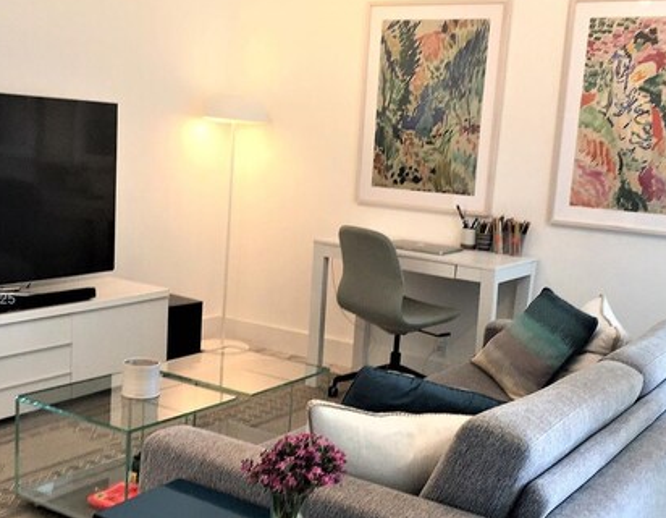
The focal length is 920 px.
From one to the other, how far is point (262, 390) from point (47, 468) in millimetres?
820

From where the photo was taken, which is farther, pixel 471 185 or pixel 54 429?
pixel 471 185

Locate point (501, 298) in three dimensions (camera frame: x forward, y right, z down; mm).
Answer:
(4748, 871, 206)

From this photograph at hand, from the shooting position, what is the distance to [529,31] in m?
4.55

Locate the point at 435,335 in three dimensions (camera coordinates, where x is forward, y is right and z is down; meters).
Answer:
(4.78, 0.53, 0.40)

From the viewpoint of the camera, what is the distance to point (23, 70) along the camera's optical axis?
428cm

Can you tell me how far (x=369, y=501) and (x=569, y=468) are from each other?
17.0 inches

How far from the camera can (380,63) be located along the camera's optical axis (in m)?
5.00

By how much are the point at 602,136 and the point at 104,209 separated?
238 cm

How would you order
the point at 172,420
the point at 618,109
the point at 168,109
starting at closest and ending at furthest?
1. the point at 172,420
2. the point at 618,109
3. the point at 168,109

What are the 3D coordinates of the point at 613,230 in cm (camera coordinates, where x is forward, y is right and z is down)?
(439, 133, -13)

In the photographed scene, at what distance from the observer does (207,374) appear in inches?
136

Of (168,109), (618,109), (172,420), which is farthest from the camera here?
(168,109)

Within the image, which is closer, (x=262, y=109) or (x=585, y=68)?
(x=585, y=68)

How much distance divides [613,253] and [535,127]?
0.73 meters

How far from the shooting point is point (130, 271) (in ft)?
16.5

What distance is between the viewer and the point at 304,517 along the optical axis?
73.6 inches

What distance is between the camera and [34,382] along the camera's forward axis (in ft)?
12.8

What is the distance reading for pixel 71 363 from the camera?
13.4 ft

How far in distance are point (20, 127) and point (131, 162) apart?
42.3 inches

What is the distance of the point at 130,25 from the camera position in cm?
484

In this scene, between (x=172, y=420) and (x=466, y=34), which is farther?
(x=466, y=34)

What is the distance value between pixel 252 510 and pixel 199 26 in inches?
153
